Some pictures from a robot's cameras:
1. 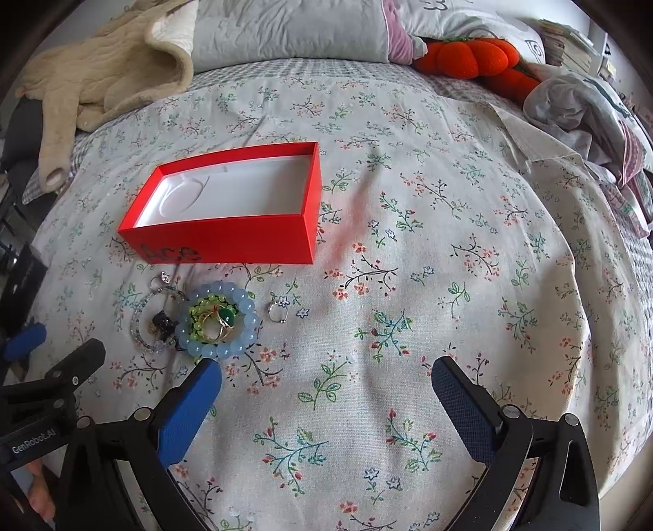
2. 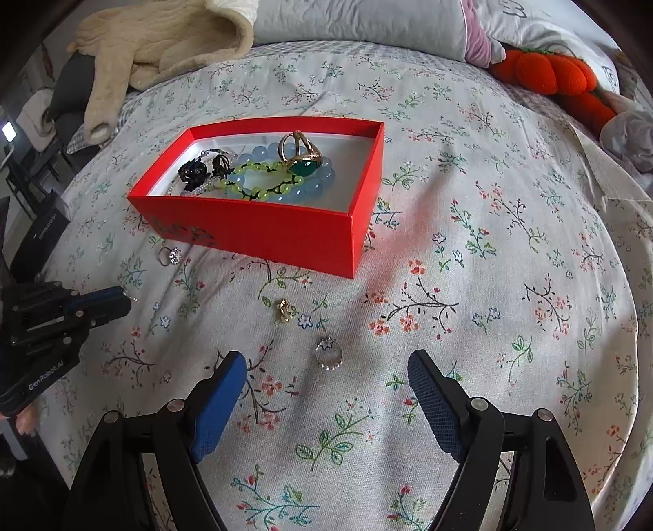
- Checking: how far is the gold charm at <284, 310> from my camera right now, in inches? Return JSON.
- {"value_in": 5.8}
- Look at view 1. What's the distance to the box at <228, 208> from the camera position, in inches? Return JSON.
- {"value_in": 7.4}
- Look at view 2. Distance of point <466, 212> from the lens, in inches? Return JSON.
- {"value_in": 6.7}
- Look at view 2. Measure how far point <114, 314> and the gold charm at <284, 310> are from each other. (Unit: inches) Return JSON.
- {"value_in": 5.3}
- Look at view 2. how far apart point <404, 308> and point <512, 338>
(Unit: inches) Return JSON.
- {"value_in": 3.1}
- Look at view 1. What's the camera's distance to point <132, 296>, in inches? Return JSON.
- {"value_in": 7.7}
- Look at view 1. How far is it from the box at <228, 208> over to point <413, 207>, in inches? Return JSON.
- {"value_in": 6.9}
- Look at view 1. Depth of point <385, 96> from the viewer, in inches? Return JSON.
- {"value_in": 13.3}
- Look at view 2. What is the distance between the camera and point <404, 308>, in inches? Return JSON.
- {"value_in": 5.7}
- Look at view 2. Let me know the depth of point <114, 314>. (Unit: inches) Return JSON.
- {"value_in": 5.4}
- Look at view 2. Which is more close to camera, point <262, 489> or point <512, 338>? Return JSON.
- {"value": "point <262, 489>"}
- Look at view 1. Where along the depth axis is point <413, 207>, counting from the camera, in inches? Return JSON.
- {"value_in": 9.3}
